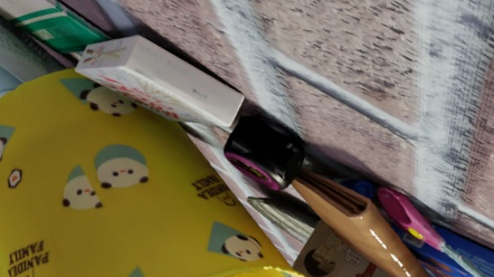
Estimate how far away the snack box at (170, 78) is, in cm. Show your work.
Edges: (86, 46), (235, 121)
True size ≈ 12.2 cm
Size in the image = √((235 − 86)² + (121 − 46)²) = 167 px
Focal length ≈ 1030 px
Depth = focal length × true size / size in the image = 1030 × 12.2 / 167 = 75.2 cm
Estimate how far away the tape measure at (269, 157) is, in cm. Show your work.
Edges: (233, 129), (299, 173)
True size ≈ 5.8 cm
Size in the image = √((299 − 233)² + (173 − 129)²) = 79 px
Depth = focal length × true size / size in the image = 1030 × 5.8 / 79 = 75.6 cm
